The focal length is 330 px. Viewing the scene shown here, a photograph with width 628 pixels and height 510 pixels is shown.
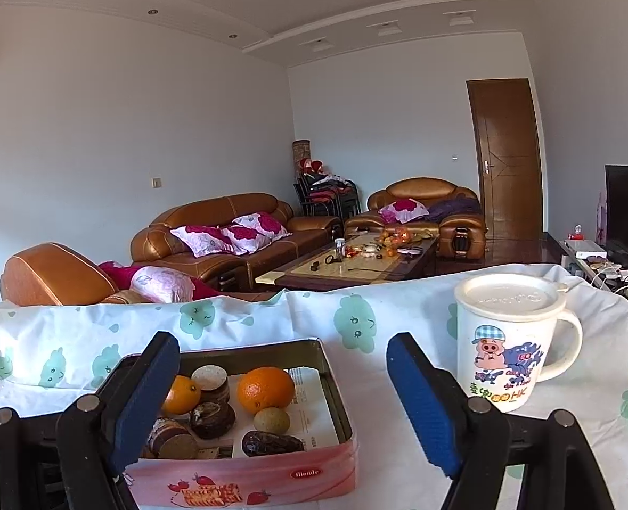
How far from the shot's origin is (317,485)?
16.2cm

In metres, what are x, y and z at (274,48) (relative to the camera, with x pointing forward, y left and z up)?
(3.723, 0.472, 2.755)

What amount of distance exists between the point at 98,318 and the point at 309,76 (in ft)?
16.214

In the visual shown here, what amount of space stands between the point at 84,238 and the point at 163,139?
1238mm

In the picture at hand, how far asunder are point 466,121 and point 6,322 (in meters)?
4.582

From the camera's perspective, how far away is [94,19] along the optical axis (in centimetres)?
186.3

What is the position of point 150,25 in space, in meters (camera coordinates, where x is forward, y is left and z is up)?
(2.413, 1.602, 2.360)

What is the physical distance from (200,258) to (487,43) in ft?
14.390

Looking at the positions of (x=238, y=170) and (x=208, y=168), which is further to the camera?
(x=238, y=170)

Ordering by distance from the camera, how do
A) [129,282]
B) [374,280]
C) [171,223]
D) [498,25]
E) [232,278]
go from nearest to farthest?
[129,282], [374,280], [232,278], [171,223], [498,25]

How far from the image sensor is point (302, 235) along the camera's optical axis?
337.1 cm

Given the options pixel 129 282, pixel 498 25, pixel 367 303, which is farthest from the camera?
pixel 498 25

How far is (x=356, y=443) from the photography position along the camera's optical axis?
0.168m

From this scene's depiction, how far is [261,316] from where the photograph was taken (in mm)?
343

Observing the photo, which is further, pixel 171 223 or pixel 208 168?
pixel 208 168

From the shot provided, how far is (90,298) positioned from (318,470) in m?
1.213

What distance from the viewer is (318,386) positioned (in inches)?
11.60

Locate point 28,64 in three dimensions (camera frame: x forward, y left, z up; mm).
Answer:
(1443, 2145, 1484)

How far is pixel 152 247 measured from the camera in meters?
2.379

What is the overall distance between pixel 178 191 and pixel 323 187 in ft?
6.259

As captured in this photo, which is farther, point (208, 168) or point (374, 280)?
point (208, 168)

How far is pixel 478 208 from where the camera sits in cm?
331.8

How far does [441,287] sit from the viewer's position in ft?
1.183
